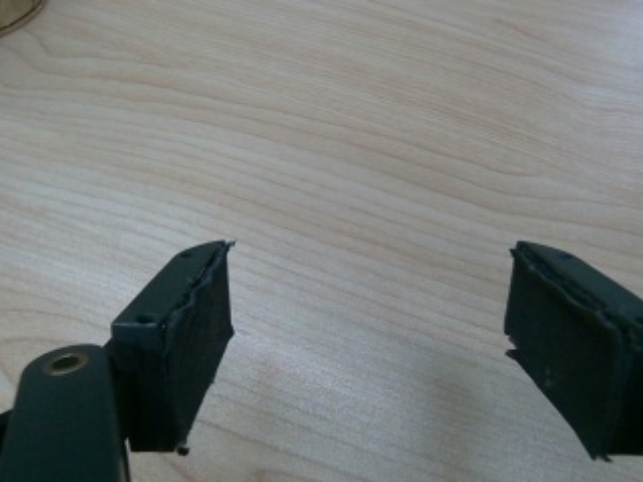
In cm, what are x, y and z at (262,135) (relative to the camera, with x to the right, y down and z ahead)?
(-2.4, -4.3, 17.7)

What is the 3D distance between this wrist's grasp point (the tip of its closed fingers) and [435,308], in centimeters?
3.8

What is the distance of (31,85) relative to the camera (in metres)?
0.20

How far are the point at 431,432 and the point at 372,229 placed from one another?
0.220 feet

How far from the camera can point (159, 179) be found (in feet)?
0.55

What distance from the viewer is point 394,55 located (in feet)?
0.66

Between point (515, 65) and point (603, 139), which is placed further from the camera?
point (515, 65)

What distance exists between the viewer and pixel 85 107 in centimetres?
18.7

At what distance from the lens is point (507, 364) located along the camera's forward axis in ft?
0.42

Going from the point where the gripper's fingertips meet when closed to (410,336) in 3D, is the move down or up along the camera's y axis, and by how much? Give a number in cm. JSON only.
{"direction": "down", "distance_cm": 2.3}

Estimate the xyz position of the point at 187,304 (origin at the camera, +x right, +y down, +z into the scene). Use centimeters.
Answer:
(-2.3, 1.1, 7.5)

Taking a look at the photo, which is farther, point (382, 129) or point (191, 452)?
point (382, 129)

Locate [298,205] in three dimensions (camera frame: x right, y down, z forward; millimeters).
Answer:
(-8, -13, 159)

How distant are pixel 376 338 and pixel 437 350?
18 mm

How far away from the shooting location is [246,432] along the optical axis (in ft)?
0.39

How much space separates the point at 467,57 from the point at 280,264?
13.5 centimetres

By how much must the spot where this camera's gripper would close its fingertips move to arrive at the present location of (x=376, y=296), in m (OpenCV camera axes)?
(0.006, 0.011, 0.027)

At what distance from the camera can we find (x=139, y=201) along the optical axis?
16.1cm

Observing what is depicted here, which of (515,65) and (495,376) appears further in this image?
(515,65)

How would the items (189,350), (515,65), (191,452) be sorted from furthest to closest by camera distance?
(515,65), (191,452), (189,350)

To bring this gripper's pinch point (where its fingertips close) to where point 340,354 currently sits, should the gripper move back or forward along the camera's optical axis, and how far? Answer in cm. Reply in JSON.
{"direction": "forward", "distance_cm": 1.8}

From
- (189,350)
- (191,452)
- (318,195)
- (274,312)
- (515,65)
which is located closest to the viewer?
(189,350)

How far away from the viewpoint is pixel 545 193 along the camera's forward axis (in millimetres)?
159

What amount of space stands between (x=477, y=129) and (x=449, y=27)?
0.231ft

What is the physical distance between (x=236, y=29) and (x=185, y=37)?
24 millimetres

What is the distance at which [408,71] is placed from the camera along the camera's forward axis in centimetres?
19.6

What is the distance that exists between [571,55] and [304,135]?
134mm
